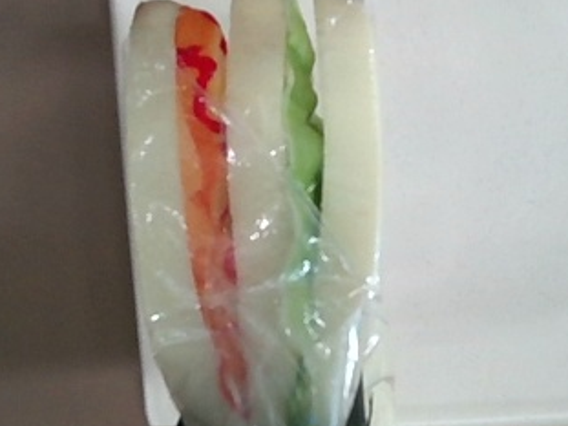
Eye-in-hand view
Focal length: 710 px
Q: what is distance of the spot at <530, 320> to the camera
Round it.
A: Around 32 cm.
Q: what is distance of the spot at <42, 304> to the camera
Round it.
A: Around 30 cm.
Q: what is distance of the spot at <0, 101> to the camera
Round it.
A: Around 27 cm.
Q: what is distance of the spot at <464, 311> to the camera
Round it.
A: Around 31 cm.
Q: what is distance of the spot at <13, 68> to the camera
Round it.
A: Around 26 cm.
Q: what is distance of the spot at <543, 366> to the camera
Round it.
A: Around 33 cm.
